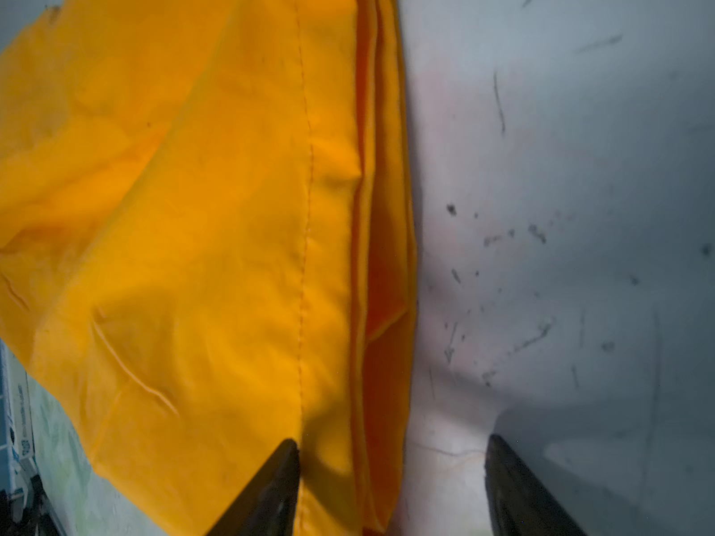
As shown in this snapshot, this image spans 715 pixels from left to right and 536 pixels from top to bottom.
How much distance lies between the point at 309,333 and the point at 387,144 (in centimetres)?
6.1

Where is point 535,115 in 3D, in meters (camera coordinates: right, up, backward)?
(0.049, 0.039, -0.080)

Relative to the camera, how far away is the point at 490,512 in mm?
83

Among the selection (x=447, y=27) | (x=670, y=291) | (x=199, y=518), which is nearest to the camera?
(x=670, y=291)

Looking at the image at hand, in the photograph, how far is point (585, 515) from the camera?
76 millimetres

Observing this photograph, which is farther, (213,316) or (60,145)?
(60,145)

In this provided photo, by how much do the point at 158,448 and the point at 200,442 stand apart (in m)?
0.025

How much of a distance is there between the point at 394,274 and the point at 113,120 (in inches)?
6.08

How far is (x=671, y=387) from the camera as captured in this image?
0.065 metres

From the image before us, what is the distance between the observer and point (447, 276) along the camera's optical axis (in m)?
0.097

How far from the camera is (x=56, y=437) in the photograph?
0.419m

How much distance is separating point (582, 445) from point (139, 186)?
0.612ft

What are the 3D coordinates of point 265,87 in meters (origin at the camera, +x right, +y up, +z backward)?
(-0.030, 0.057, -0.108)

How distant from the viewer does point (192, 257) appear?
13.1cm

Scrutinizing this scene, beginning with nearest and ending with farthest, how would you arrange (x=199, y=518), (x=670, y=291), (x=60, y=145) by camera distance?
(x=670, y=291), (x=199, y=518), (x=60, y=145)

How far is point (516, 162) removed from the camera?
0.083 m

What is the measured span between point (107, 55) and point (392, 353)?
0.174 meters

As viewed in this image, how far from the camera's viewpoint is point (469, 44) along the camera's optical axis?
0.089 m

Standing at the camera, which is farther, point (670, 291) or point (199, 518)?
point (199, 518)

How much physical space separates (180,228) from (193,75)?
0.192 ft

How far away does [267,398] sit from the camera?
0.359 ft

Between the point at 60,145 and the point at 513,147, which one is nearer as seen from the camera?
the point at 513,147

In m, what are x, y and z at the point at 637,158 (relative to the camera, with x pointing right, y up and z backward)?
(0.068, 0.025, -0.068)
